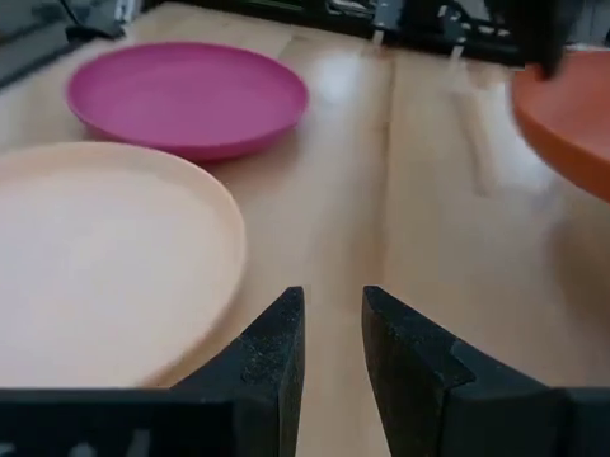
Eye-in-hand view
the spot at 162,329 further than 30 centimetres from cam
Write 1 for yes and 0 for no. 0
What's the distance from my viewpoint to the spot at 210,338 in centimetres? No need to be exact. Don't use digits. Twenty centimetres.
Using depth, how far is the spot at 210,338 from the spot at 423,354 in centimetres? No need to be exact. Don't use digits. Fifteen centimetres.
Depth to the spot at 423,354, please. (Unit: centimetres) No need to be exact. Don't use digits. Seven centimetres.
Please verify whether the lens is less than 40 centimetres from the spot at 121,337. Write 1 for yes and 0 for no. 1
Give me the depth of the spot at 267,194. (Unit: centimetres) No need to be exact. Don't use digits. Twenty-eight centimetres.
